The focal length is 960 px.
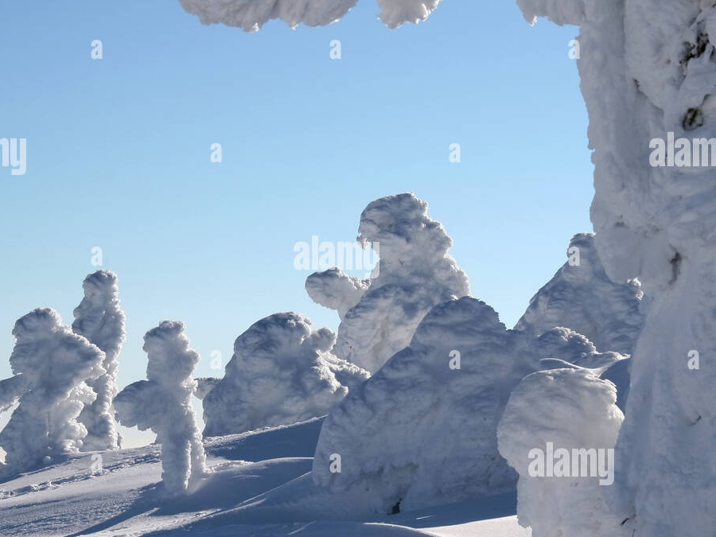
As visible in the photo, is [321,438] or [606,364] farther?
[606,364]

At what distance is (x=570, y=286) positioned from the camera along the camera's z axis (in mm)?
25739

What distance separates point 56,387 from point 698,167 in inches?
789

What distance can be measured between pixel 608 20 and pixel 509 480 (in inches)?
318

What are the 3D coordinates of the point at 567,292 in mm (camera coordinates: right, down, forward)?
(5556, 638, 25608)

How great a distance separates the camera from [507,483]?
12835mm

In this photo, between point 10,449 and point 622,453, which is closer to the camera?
point 622,453

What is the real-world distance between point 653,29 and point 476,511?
6814mm

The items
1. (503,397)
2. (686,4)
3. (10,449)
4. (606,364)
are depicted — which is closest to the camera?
(686,4)

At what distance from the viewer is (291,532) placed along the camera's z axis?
345 inches

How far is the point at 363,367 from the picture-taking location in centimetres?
2794

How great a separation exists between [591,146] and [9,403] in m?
19.4

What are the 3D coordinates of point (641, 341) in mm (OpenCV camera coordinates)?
(1824, 472, 6216)

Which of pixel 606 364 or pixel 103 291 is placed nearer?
pixel 606 364

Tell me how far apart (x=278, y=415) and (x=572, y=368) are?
1769 centimetres

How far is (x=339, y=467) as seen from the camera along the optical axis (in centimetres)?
1291

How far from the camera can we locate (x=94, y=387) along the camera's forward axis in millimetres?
27952

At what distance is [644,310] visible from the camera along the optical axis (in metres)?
6.47

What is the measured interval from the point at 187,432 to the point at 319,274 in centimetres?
1533

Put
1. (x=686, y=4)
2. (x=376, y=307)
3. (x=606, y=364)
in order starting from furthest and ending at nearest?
(x=376, y=307) > (x=606, y=364) > (x=686, y=4)

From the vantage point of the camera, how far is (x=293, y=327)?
24.1 metres

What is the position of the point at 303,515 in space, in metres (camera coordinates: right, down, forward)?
(-0.70, 3.15, 12.19)

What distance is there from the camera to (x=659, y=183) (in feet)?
17.9
